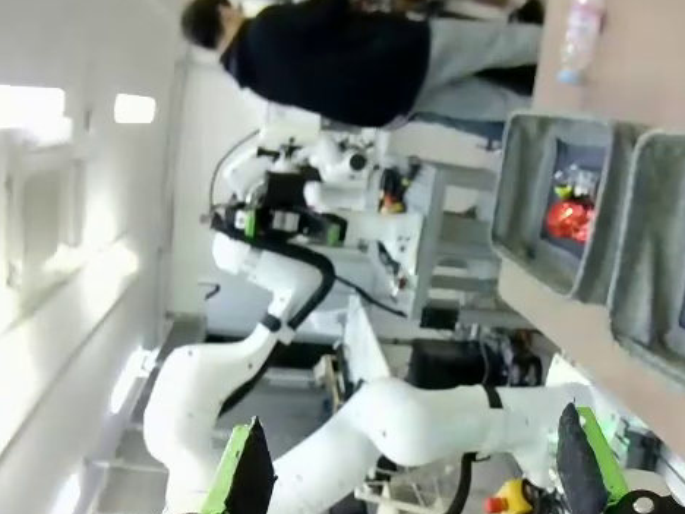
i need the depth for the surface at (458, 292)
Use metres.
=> About 2.362 m.
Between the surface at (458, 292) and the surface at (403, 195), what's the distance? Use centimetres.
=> About 50.3 cm.
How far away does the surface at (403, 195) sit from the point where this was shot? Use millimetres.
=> About 2260 mm.
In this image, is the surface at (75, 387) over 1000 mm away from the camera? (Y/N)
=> Y.
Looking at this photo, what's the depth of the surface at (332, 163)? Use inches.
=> About 78.7 in.
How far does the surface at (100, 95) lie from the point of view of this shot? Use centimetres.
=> About 341.2 cm.
